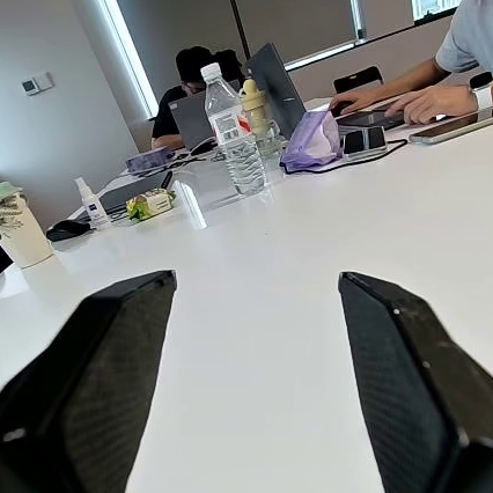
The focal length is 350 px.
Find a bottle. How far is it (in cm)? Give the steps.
Position in the image: (225, 110)
Opposite edges: (215, 135), (247, 123)
Span in pixels = sqrt((247 - 215)**2 + (135 - 123)**2) = 34 px
True span ~ 6.2 cm
Distance = focal length * true span / span in pixels = 350 * 6.2 / 34 = 63.8 cm
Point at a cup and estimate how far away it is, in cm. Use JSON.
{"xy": [1, 206], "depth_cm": 62.0}
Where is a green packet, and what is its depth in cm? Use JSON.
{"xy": [153, 203], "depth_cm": 73.0}
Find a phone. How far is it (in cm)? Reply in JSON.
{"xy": [462, 125], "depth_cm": 59.0}
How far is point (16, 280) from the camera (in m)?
0.635
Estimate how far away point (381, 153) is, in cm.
63.2
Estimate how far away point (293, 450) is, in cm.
18.1
